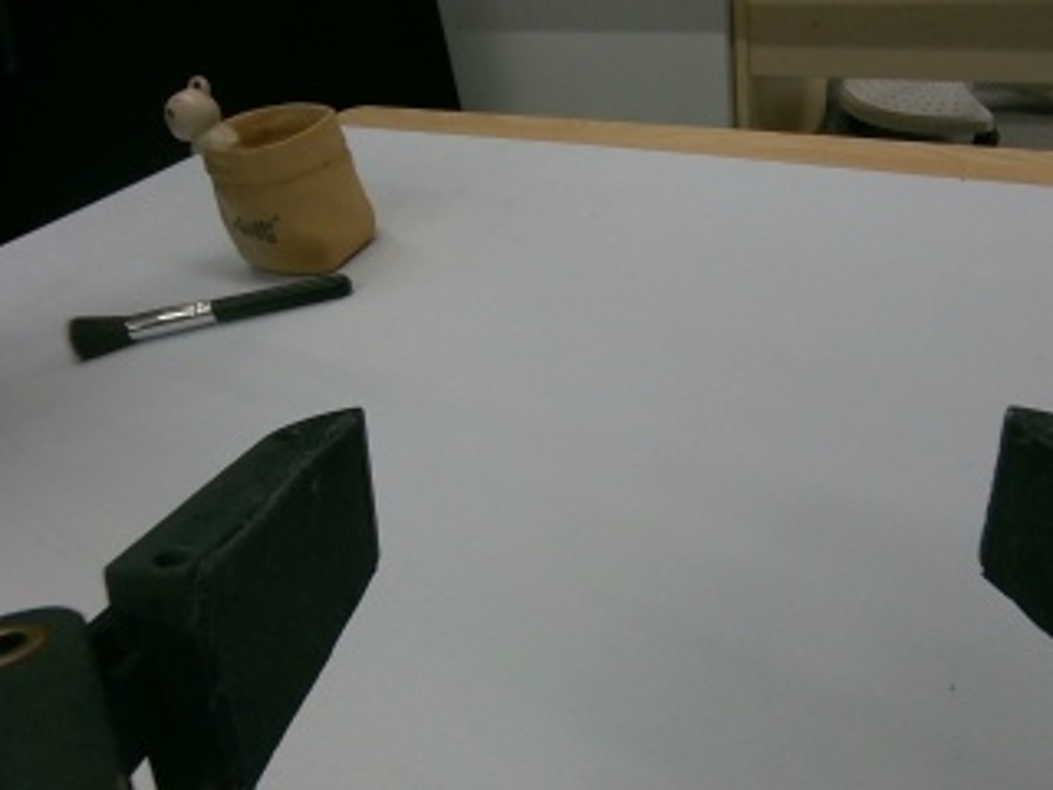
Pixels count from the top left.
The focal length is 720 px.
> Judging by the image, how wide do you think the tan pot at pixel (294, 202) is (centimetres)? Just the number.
7.9
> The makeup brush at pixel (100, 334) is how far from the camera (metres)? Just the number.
0.372
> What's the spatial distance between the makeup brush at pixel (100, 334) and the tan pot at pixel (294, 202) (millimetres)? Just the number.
122
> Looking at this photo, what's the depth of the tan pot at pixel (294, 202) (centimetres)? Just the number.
38.3
